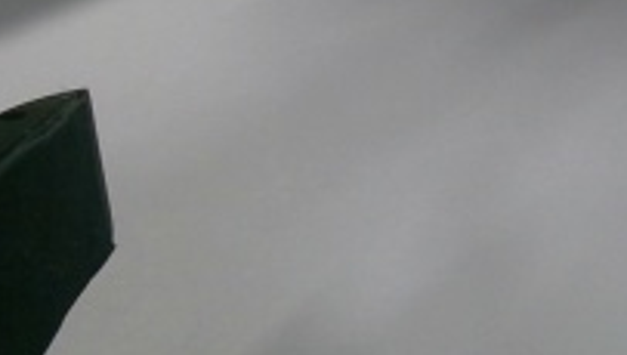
(1) What's the depth to the spot at pixel [613, 81]? Give it in cm.
Solution: Around 19.8 cm.
(2) Distance of the spot at pixel [245, 270] relative to the spot at pixel [403, 267]? Give it in cm.
Solution: About 3.6 cm, straight-line.
(3) Give me the depth of the spot at pixel [588, 118]. Give it in cm.
Solution: Around 18.8 cm.
(4) What's the depth to the spot at pixel [403, 267]? Give it in cm.
Solution: It's about 15.7 cm away.
(5) Depth reading at the spot at pixel [13, 63]? Give it in cm.
Solution: Maybe 19.1 cm.
(6) Need the closer of the spot at pixel [245, 270] and the spot at pixel [424, 118] to the camera.
Solution: The spot at pixel [245, 270] is the nearer one.
